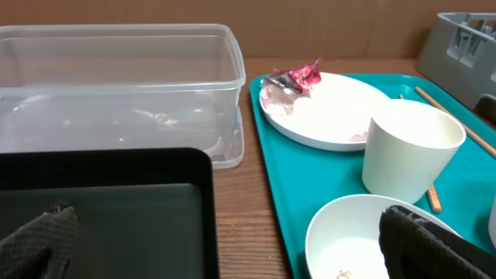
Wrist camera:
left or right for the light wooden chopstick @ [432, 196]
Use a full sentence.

Horizontally, the light wooden chopstick @ [432, 196] is offset from the gripper to the right.

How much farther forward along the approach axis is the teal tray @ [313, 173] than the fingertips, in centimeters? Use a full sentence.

Depth-wise, along the approach, the teal tray @ [313, 173] lies in front of the fingers by 20.7 centimeters.

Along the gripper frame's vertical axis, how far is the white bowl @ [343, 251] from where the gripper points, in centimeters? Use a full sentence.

The TCP, moving up or down in the gripper's own frame to center on the white bowl @ [343, 251], needs to go 14.4 centimeters down.

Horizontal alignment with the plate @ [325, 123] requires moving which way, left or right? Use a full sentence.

To reach the plate @ [325, 123], the hand has to go right.

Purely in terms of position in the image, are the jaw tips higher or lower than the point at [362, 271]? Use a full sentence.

In the image, the jaw tips appear higher than the point at [362, 271].

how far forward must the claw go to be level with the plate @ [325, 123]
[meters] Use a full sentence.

The fingertips would come level with the plate @ [325, 123] after a forward move of 0.297 meters.

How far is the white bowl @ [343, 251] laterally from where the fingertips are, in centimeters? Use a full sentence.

The lateral offset of the white bowl @ [343, 251] from the gripper fingertips is 9.1 centimeters to the right.

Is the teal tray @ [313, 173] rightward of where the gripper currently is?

yes

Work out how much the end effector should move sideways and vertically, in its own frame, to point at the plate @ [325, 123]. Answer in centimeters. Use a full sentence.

To line the gripper up with the plate @ [325, 123] in its own frame, it should move 12.7 centimeters to the right and 13.5 centimeters down.

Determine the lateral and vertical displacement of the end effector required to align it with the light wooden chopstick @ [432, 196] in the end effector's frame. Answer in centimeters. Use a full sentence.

The sideways and vertical offset from the gripper's axis to the light wooden chopstick @ [432, 196] is 20.0 centimeters to the right and 14.5 centimeters down.

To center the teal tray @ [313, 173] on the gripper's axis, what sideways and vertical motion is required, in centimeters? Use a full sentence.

To line the gripper up with the teal tray @ [313, 173] in its own frame, it should move 9.0 centimeters to the right and 14.6 centimeters down.

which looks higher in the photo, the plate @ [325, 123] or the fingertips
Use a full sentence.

In the photo, the plate @ [325, 123] appears higher than the fingertips.

